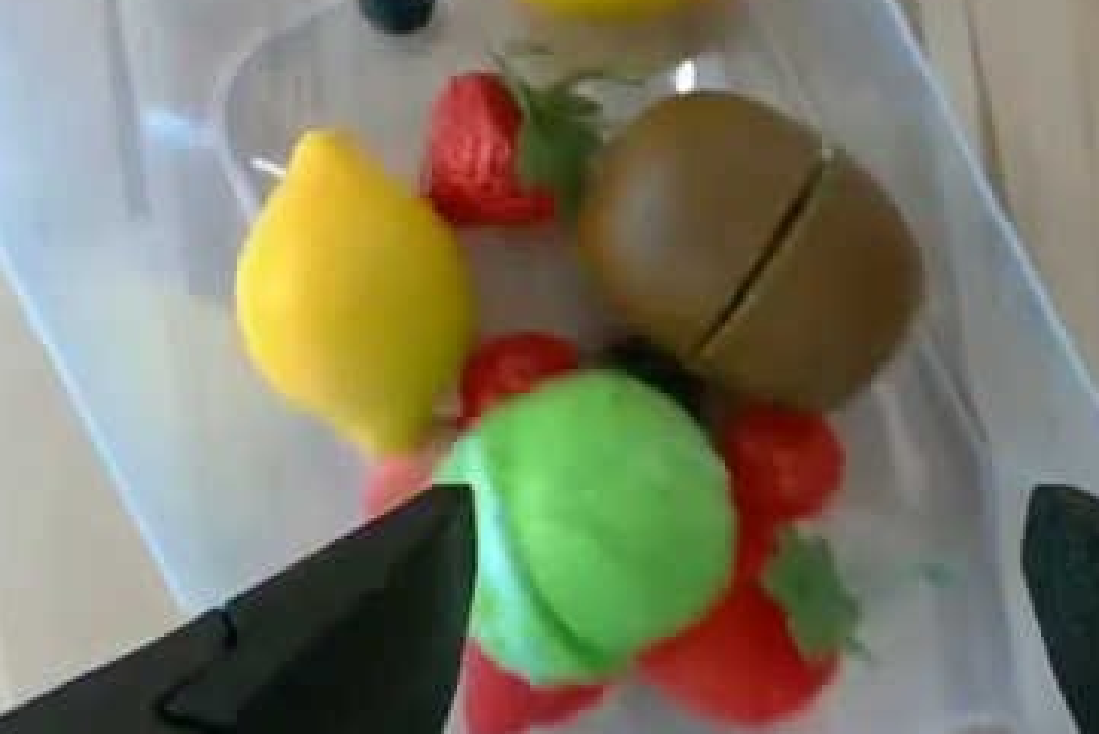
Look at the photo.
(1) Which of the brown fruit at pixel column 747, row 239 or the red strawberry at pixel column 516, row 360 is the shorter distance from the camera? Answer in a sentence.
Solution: The brown fruit is nearer the lens.
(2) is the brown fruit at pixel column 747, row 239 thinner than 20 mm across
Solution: no
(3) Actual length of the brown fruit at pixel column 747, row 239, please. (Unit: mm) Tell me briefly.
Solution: Looks like 63 mm.
